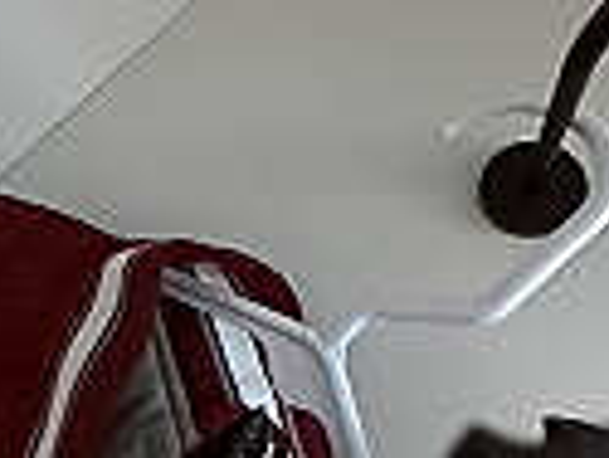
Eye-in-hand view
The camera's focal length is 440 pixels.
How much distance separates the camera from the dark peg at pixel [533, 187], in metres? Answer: 0.188 m
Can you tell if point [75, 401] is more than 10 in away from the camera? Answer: no
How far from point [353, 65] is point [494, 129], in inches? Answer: 3.4 in
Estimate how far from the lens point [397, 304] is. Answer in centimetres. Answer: 19.6 cm
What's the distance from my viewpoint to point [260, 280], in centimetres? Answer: 18.9 cm
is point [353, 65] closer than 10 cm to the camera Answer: no
